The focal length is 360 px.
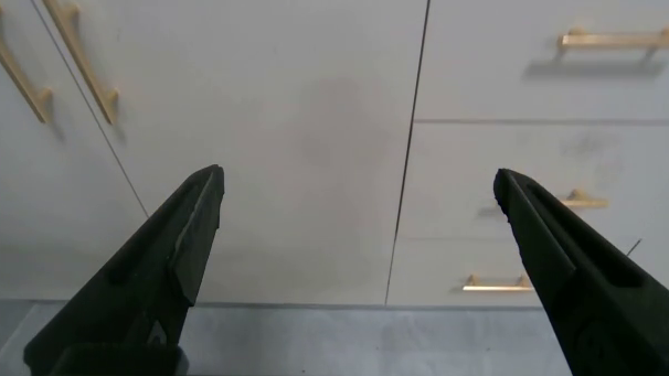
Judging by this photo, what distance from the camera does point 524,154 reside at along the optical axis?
0.42 meters

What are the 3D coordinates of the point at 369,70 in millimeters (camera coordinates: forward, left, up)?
(352, -34, 115)

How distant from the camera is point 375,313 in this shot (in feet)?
2.52

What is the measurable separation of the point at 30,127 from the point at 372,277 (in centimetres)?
49.5

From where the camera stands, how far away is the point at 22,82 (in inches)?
13.95

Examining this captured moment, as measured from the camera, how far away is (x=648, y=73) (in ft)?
1.16

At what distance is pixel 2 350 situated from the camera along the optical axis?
760 mm

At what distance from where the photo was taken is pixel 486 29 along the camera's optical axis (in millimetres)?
324

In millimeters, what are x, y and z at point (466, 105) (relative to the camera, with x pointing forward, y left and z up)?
(375, -137, 86)

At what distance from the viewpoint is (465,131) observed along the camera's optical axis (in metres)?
0.40

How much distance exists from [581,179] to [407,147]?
22.6 centimetres

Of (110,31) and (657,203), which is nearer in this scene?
(110,31)

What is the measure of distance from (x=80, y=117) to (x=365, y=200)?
1.128 feet

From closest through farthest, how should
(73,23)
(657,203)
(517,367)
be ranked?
(73,23), (657,203), (517,367)

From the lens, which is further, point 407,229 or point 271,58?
point 407,229

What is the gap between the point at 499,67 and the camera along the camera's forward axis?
348mm

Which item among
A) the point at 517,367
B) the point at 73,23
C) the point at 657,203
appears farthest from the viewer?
the point at 517,367

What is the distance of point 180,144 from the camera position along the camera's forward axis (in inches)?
16.52

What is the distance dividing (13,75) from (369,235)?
1.434ft

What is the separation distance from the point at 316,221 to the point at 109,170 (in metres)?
0.27

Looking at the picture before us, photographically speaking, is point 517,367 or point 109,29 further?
point 517,367

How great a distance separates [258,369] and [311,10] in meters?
0.67

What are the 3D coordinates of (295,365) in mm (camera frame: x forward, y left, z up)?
(715, 78, -353)
